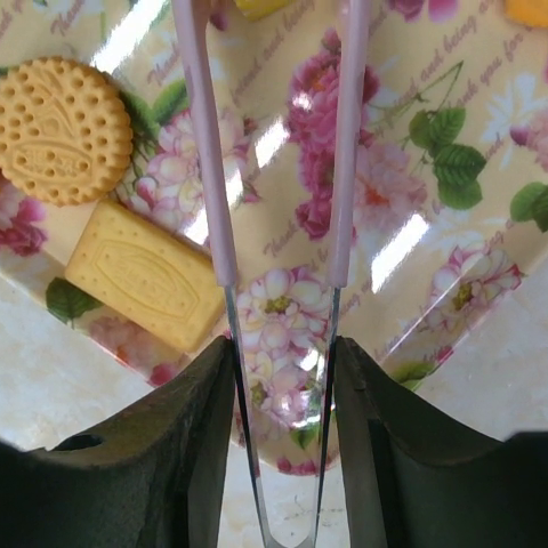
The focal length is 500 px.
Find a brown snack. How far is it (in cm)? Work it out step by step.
Pixel: (59, 130)
Edge pixels: (59, 57), (59, 204)
Size in the image = 204 - 57 = 147 px
True size ≈ 4.7 cm
Distance = focal length × true size / size in the image = 500 × 4.7 / 147 = 16.0 cm
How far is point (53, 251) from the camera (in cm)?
18.4
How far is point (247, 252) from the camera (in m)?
0.179
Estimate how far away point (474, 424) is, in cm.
19.8
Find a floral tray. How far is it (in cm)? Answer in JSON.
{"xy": [500, 148], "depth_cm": 16.5}
